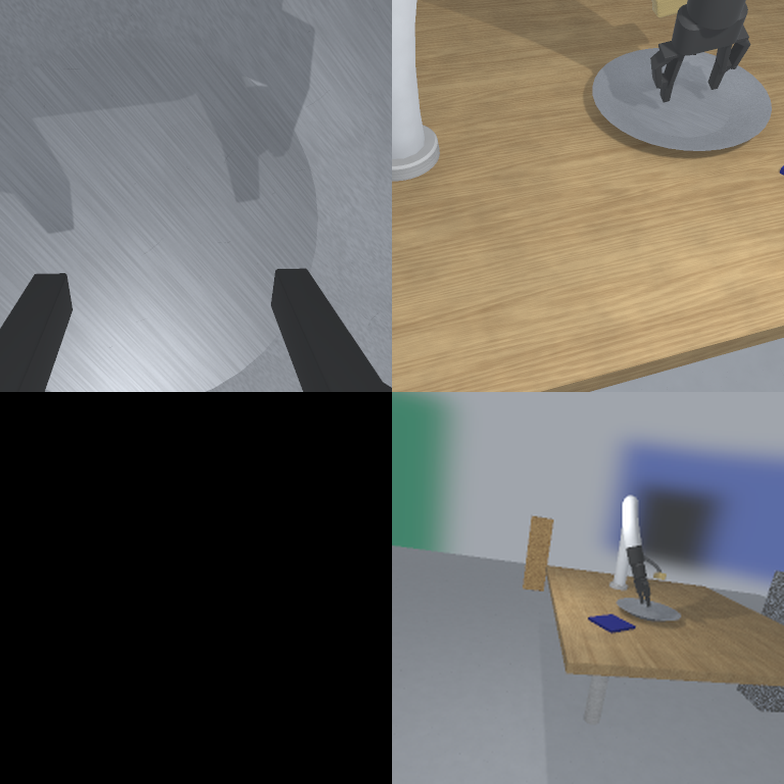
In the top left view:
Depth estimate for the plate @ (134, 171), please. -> 12.9 cm.
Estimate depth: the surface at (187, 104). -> 13.1 cm.
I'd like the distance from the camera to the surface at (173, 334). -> 13.6 cm.
